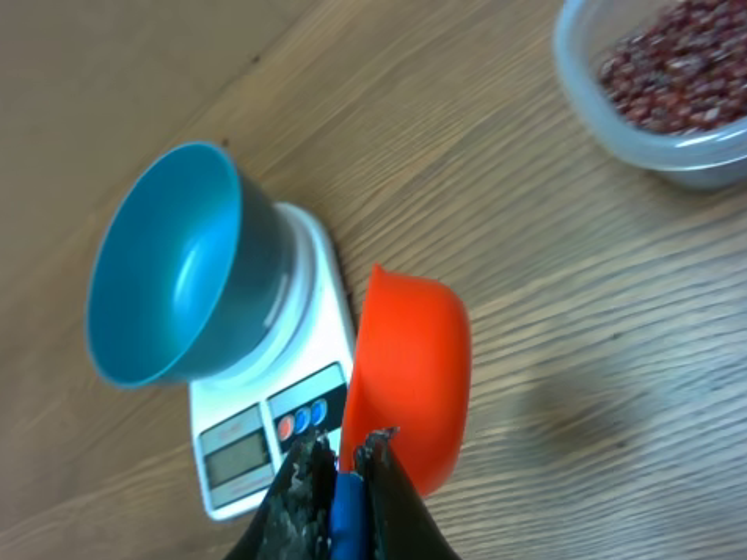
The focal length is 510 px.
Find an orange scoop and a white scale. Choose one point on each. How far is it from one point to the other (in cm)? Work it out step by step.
Orange scoop: at (410, 389), depth ≈ 11.9 cm
White scale: at (273, 399), depth ≈ 34.5 cm
Offset across the image ≈ 8.8 cm
Depth offset = 34.5 - 11.9 = 22.6 cm
Straight-line distance = √(offset across the image² + depth offset²) = √(8.8² + 22.6²) = 24.3 cm
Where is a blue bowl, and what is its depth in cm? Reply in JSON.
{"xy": [193, 256], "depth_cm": 41.0}
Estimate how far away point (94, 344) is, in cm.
35.4
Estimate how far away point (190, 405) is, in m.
0.392
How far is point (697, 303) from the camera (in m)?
0.233
